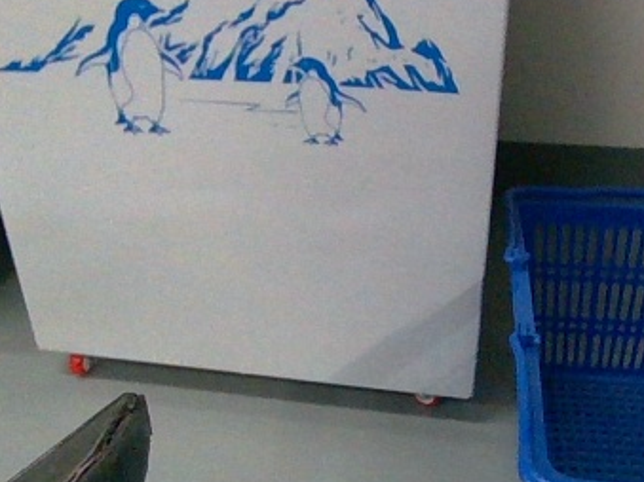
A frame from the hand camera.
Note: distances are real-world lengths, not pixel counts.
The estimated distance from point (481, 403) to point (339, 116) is 41.3 cm.
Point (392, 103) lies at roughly 66.6 cm from the camera.
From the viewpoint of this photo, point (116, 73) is 70.9 cm away.
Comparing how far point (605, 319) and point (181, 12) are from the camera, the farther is point (605, 319).
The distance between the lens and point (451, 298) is 75.0 cm.
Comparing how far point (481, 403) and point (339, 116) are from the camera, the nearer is point (339, 116).
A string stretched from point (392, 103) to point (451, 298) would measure 20.9 cm.
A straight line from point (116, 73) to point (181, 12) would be 8.9 cm long.
